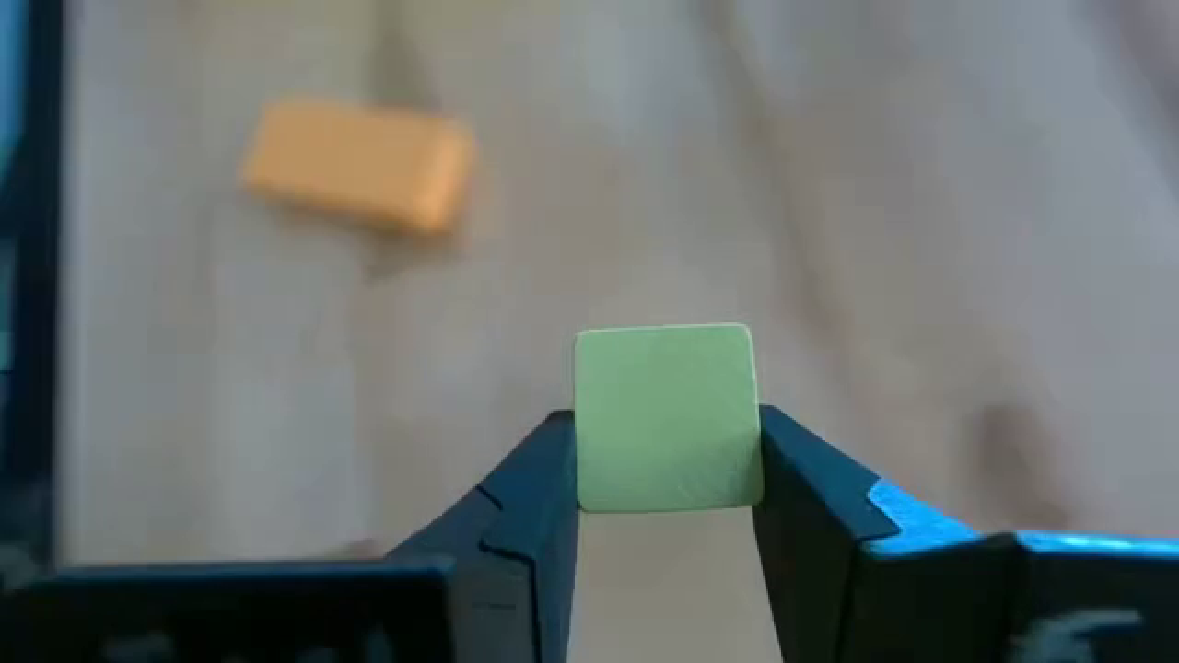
Question: Is the loose orange bar farther from the camera or closer to it than the yellow-green cube near (665, 418)?
Answer: farther

Question: The loose orange bar is the goal: which vertical direction on screen gets the yellow-green cube near (665, 418) there?
Answer: up

Question: To get to the yellow-green cube near (665, 418) in this view, which way must the loose orange bar slide, left or right?
Answer: right

